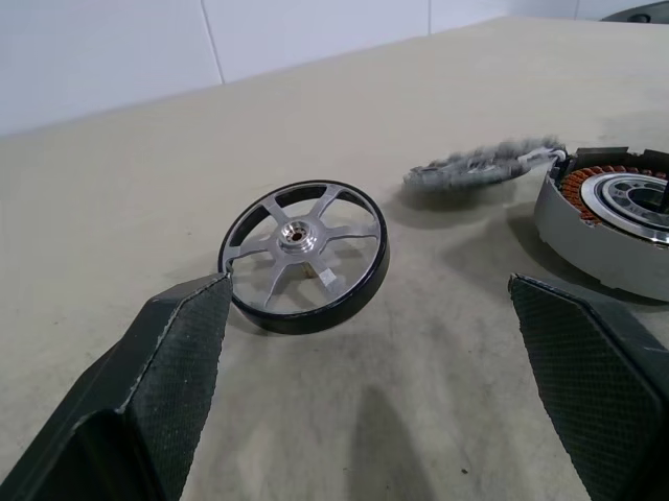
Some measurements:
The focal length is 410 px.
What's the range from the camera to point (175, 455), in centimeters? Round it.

It's roughly 7 cm from the lens.

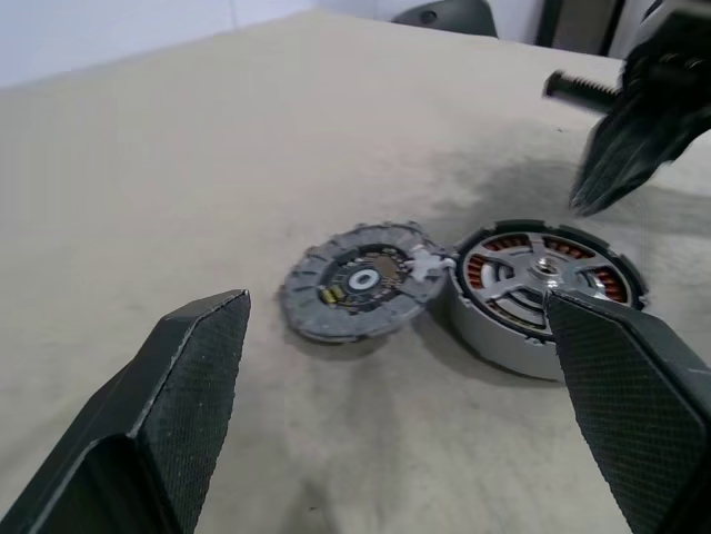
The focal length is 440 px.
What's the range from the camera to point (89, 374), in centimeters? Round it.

It's roughly 20 cm from the lens.

